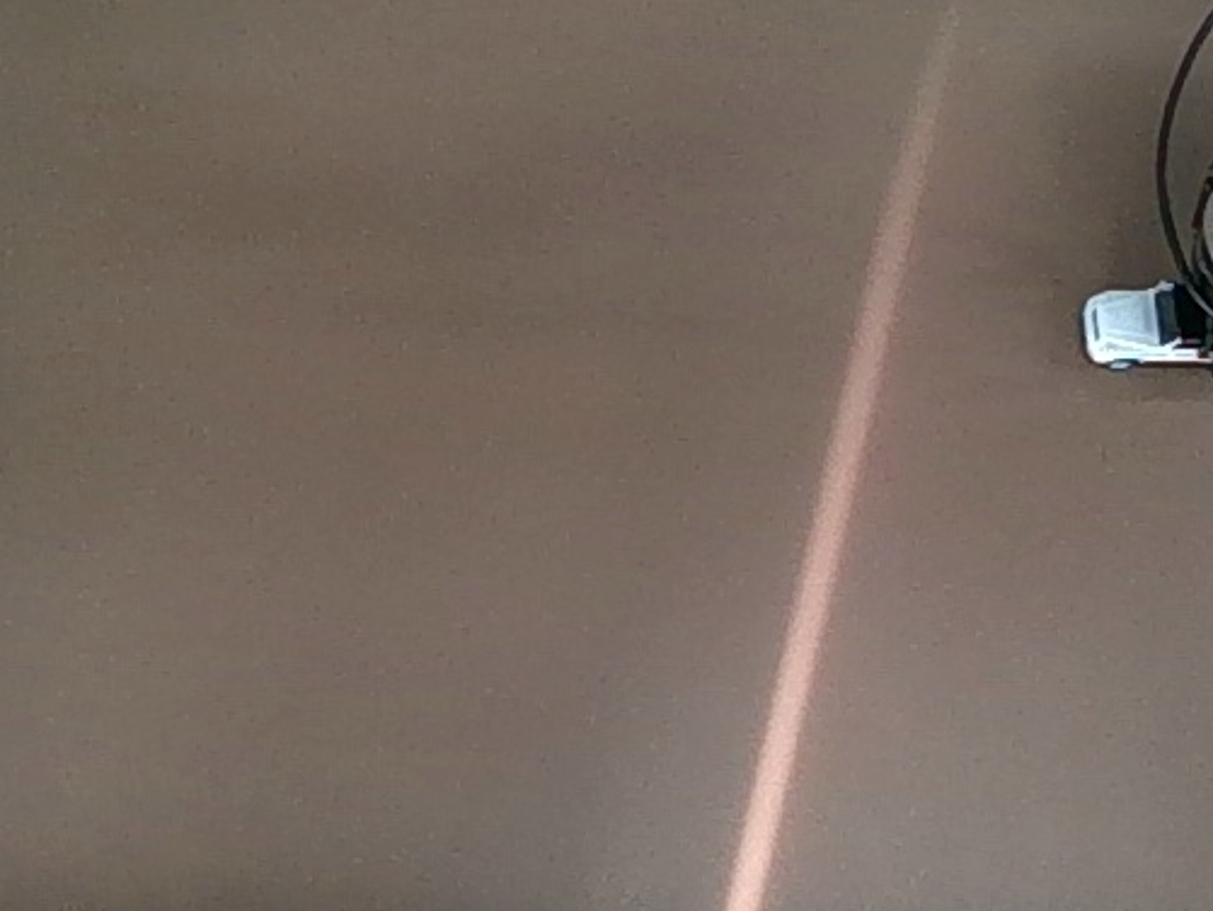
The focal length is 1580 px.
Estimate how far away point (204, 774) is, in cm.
102.1
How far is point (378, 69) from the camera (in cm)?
118.4
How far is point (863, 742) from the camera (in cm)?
102.9
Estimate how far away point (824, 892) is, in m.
1.00
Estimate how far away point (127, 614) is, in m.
1.05
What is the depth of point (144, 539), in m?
1.07
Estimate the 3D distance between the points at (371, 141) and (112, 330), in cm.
23.3
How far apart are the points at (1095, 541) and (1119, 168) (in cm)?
28.4
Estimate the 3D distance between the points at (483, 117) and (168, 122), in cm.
23.3
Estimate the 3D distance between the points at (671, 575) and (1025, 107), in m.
0.44
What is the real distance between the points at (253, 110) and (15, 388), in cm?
26.8
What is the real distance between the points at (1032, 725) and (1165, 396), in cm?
25.4
